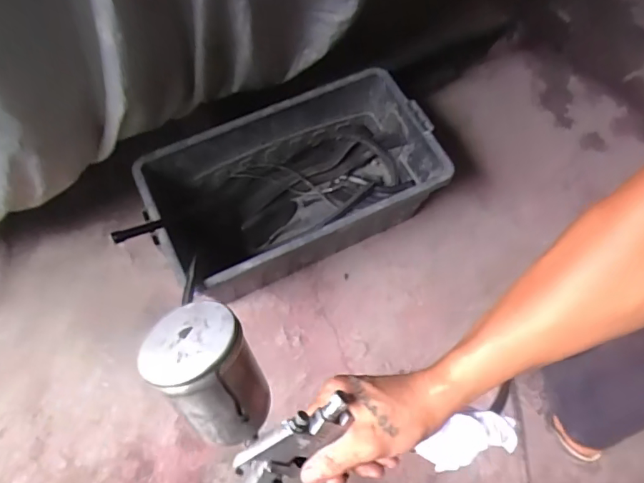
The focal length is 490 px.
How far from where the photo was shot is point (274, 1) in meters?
0.940

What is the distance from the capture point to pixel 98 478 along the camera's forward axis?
94.4cm

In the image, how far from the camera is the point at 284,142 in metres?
1.098

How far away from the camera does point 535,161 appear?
124.9 cm

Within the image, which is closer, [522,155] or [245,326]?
[245,326]

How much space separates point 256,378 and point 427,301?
2.453 feet

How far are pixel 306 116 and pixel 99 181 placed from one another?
1.601ft

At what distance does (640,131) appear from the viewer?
1.274 m

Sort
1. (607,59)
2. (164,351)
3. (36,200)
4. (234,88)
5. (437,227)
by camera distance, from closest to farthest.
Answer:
(164,351) < (36,200) < (234,88) < (437,227) < (607,59)

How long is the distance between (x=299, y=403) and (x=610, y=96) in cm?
114.0

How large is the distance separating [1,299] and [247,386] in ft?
2.943

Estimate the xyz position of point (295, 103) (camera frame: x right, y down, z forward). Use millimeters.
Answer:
(-56, -290, 1031)

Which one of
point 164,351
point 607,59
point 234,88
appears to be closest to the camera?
point 164,351

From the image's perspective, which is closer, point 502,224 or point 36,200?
point 36,200

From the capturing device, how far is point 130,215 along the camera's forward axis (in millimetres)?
1153

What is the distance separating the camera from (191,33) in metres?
0.847

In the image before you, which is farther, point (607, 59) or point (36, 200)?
point (607, 59)

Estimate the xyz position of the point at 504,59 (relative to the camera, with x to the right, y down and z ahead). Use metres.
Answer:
(0.491, -0.488, 1.314)

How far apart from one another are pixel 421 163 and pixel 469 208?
0.212 meters

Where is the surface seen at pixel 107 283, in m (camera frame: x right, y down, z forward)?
(-0.475, 0.093, 1.083)

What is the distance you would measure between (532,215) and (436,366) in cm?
90.9

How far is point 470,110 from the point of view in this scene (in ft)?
4.248

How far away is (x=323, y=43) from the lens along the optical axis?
0.981m
